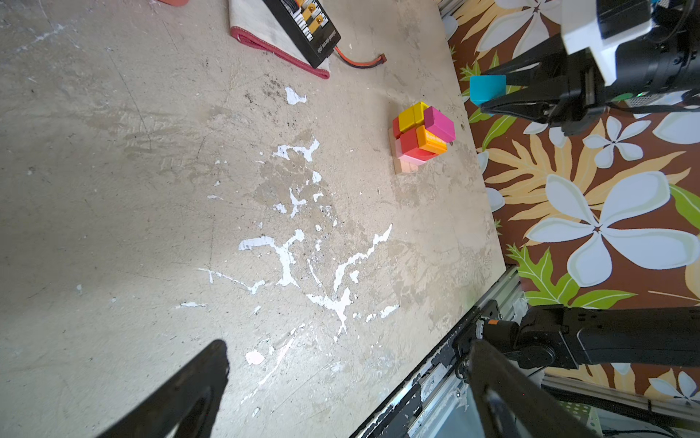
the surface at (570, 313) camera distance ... 38.3 cm
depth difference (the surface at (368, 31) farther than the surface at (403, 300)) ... 6.6 cm
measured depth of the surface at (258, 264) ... 24.4 cm
